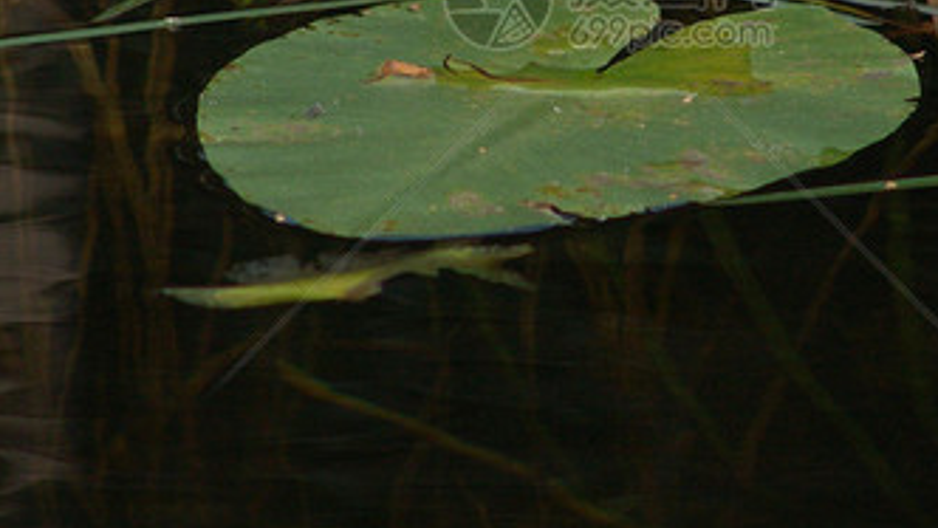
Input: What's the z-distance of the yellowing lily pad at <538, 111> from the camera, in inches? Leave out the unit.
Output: 28.2
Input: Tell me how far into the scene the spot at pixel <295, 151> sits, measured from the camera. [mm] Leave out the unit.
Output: 700
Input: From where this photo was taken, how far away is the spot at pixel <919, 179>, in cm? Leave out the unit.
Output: 73.2
